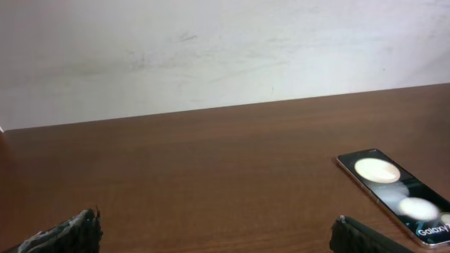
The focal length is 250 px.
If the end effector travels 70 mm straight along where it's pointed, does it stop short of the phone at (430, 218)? yes
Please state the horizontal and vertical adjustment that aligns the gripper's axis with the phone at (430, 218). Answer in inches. 9 in to the right, then 5 in down
